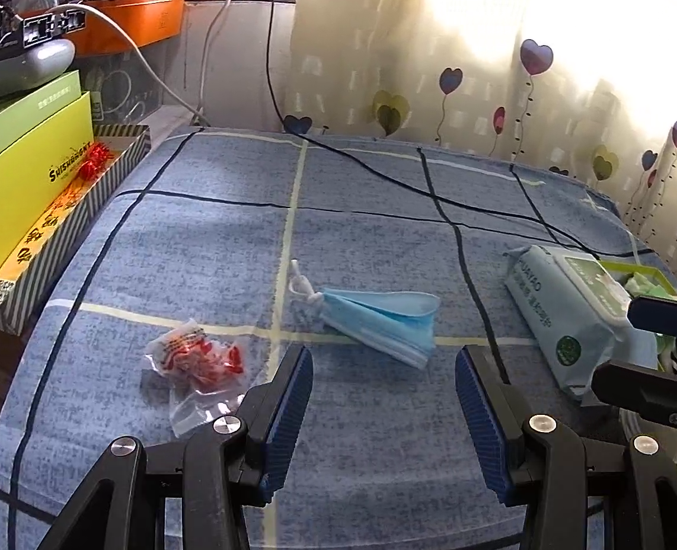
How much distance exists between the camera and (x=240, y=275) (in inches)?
11.37

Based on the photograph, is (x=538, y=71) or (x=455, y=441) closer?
(x=455, y=441)

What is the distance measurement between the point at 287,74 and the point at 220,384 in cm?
46.9

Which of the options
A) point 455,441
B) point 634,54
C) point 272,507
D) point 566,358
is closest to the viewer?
point 272,507

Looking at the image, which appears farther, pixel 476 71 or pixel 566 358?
pixel 476 71

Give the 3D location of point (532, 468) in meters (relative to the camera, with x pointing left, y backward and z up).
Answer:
(-0.041, -0.064, -0.043)

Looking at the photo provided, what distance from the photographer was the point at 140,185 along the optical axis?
35.4cm

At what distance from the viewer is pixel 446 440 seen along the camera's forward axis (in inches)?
8.23

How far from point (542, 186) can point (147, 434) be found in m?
0.60

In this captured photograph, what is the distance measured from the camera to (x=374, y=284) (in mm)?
305

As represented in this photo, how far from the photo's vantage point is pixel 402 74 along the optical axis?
18.84 inches

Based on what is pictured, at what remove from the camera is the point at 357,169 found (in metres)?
0.45

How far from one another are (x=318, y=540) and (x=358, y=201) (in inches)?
13.06

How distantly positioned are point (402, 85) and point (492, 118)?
166 mm

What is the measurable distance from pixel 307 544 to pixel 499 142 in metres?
0.63

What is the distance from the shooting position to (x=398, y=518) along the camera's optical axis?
0.17 m

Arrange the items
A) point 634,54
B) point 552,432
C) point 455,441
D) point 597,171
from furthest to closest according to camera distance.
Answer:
point 597,171
point 634,54
point 455,441
point 552,432

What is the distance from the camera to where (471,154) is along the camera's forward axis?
0.54 m

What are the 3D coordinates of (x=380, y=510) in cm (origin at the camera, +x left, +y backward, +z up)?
(-2.0, -17.2, -13.2)

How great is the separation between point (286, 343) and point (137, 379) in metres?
0.11

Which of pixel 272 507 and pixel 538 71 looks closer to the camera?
pixel 272 507

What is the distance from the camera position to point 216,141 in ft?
1.47

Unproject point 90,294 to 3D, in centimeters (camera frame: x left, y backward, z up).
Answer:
(19.7, -23.9, -1.7)
